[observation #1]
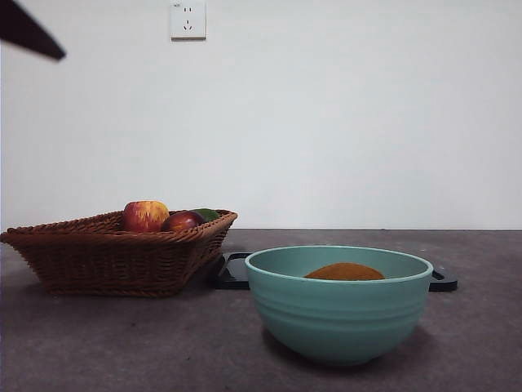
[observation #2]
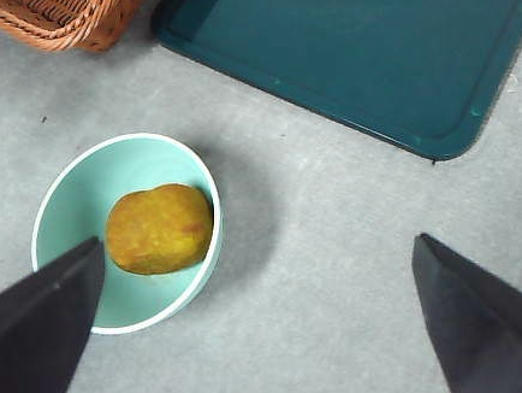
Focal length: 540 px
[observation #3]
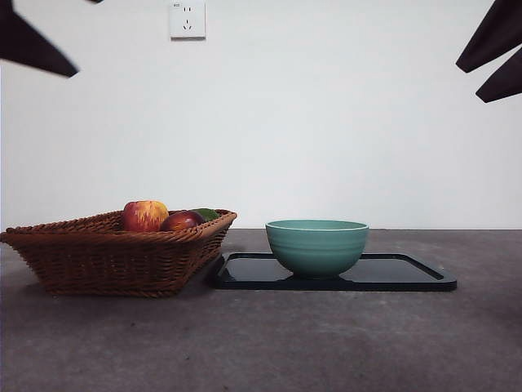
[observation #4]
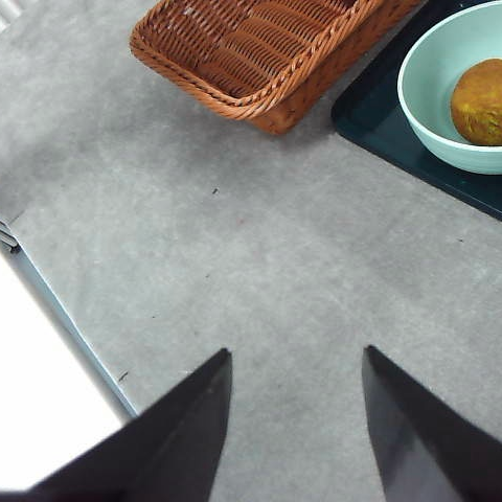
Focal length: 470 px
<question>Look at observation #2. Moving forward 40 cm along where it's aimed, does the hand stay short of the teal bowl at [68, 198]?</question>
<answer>No</answer>
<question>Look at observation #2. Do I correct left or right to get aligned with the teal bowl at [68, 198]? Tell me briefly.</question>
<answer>Easy: left.</answer>
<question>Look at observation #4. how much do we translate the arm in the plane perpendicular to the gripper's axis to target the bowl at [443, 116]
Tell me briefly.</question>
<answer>The move is 10.3 cm right and 4.0 cm up.</answer>
